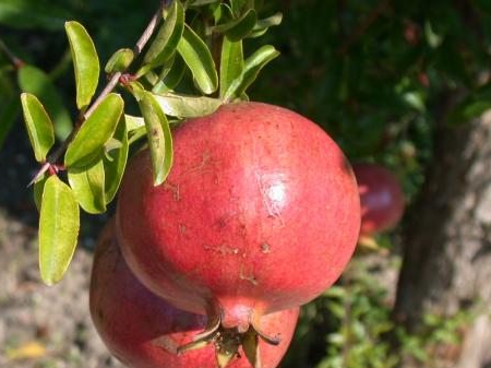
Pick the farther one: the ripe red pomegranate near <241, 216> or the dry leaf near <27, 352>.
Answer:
the dry leaf
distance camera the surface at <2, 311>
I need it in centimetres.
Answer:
158.7 cm
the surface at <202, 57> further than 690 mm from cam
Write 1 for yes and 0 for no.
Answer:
0
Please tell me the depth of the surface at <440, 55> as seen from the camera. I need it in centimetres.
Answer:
87.5 cm
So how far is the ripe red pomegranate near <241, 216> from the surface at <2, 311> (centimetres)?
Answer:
112.3 cm
